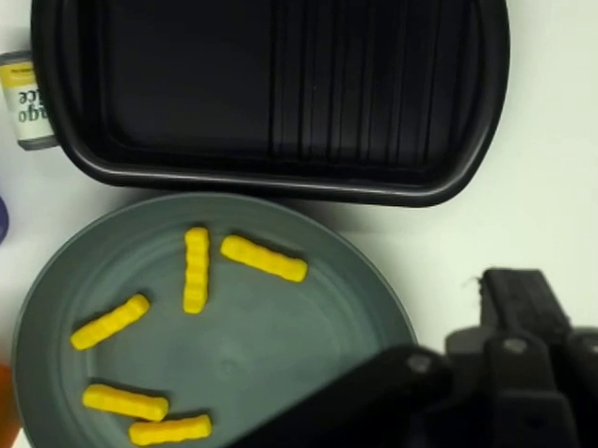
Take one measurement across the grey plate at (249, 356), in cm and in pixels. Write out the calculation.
Real size ≈ 23.6 cm
Opposite edges: (28, 439), (329, 230)
Size in the image = √((329 - 28)² + (439 - 230)²) = 366 px
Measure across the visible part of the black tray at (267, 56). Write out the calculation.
Real size ≈ 26.1 cm
Opposite edges: (31, 33), (508, 68)
Size in the image = √((508 - 31)² + (68 - 33)²) = 478 px
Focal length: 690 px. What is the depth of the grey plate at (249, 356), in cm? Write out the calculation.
Depth = focal length · real size / size in the image = 690 · 23.6 / 366 = 44.5 cm
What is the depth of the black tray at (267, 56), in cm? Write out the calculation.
Depth = focal length · real size / size in the image = 690 · 26.1 / 478 = 37.7 cm
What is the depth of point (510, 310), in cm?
14.3
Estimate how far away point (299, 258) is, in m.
0.433
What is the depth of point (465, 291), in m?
0.447
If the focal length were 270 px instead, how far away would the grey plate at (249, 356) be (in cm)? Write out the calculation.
Depth = focal length · real size / size in the image = 270 · 23.6 / 366 = 17.4 cm
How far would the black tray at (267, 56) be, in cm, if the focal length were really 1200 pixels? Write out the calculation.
Depth = focal length · real size / size in the image = 1200 · 26.1 / 478 = 65.5 cm
